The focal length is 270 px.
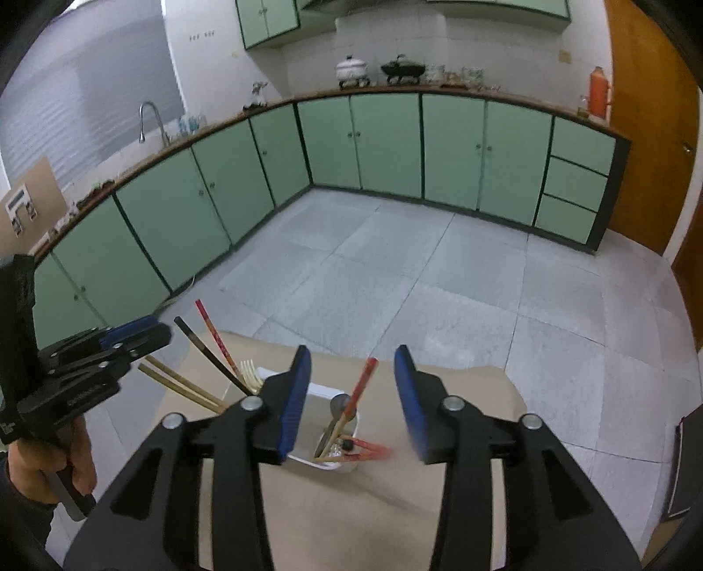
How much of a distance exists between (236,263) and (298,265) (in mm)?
429

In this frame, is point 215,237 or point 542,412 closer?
point 542,412

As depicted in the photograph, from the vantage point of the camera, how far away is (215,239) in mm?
1469

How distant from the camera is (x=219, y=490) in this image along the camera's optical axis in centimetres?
4.1

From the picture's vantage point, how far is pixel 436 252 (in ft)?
4.47

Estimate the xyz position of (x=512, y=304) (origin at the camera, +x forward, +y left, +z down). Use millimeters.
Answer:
(1056, -713, 70)

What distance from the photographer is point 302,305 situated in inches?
48.21

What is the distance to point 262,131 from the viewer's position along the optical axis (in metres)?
1.50

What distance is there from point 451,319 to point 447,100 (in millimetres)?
1137

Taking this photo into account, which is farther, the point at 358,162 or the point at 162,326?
the point at 358,162

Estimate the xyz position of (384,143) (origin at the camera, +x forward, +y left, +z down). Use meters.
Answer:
(1.521, -0.195, -0.913)

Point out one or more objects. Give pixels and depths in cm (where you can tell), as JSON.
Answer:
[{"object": "fork", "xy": [249, 368], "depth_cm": 28.2}, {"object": "red chopstick", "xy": [362, 387]}, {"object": "dark chopstick", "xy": [206, 353]}, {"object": "spoon", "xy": [339, 403]}]

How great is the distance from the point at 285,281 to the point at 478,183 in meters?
1.22

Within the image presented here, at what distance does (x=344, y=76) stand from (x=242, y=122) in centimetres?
77.8

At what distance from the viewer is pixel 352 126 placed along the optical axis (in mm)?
1545

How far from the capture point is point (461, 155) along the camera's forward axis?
131.6 centimetres

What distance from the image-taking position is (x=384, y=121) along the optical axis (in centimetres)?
140.8

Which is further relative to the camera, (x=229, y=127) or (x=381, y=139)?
(x=381, y=139)
